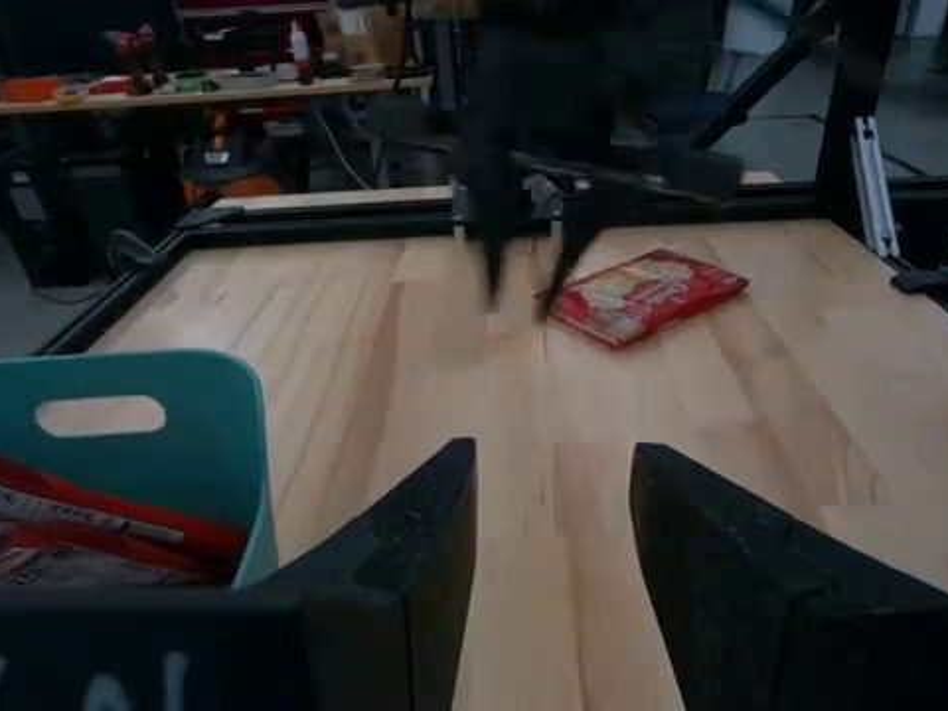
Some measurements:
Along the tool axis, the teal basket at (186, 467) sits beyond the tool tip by 19.0 centimetres.
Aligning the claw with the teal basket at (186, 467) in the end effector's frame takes 17.3 centimetres to the left and 10.6 centimetres down.
